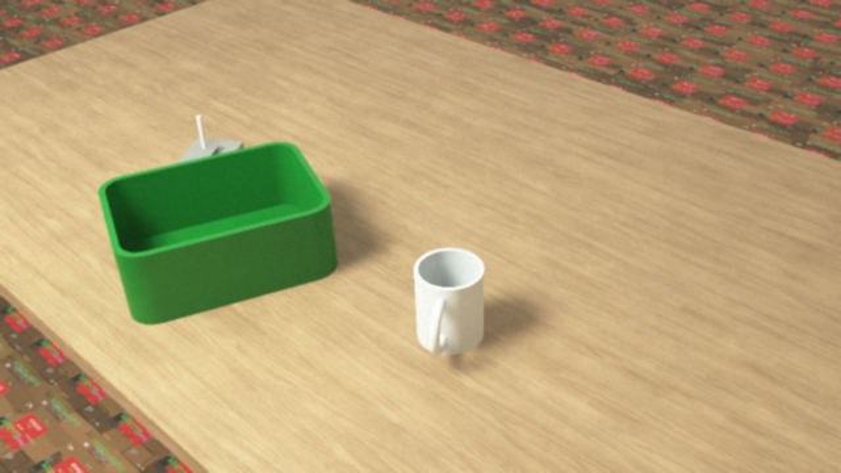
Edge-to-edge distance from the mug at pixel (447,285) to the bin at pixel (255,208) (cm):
13.6
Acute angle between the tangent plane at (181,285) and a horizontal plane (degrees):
90
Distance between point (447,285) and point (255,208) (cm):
31.7
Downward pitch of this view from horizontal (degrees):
34
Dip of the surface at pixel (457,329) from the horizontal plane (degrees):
90
